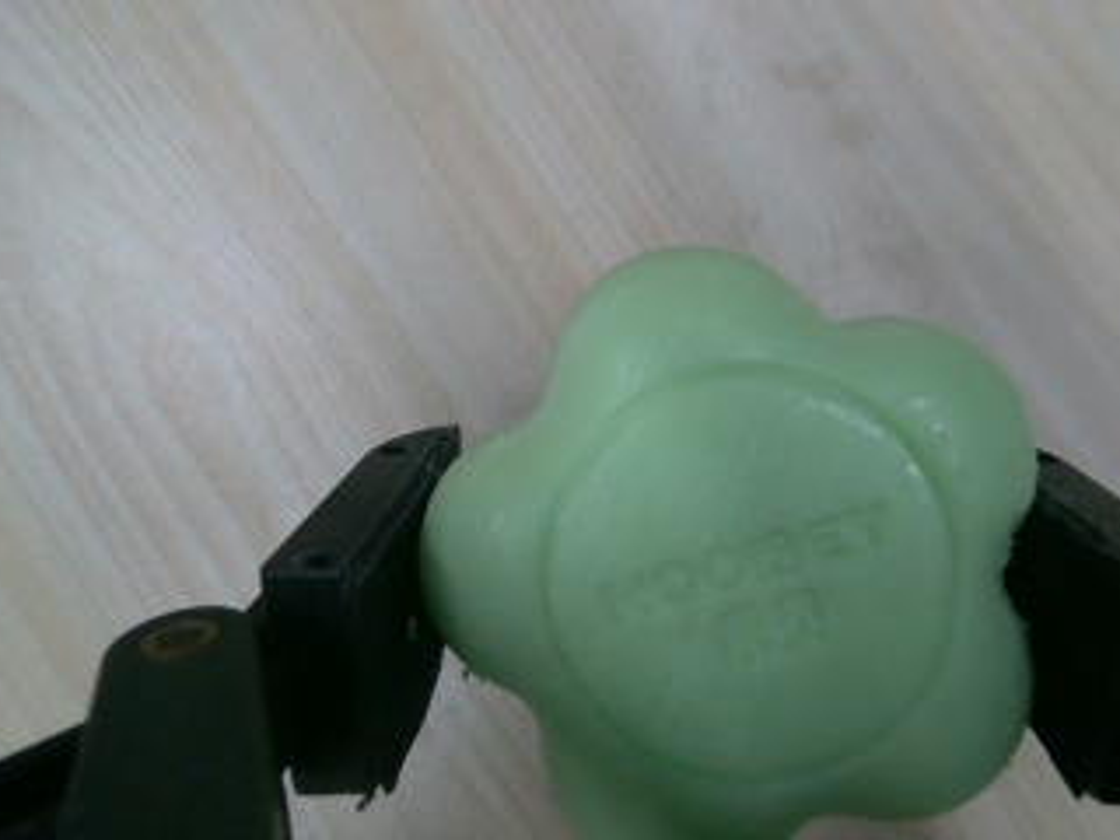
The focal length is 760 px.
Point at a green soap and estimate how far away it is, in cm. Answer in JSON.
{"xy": [719, 544], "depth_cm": 6.8}
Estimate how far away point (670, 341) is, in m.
0.070
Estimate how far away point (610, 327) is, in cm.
7.2
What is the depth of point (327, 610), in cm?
6.5
